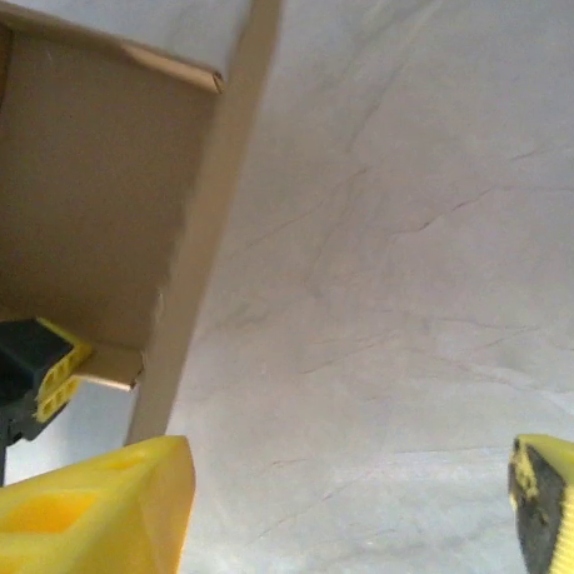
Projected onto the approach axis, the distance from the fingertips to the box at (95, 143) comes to 27.1 cm.
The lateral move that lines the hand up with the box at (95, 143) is 17.1 cm to the left.
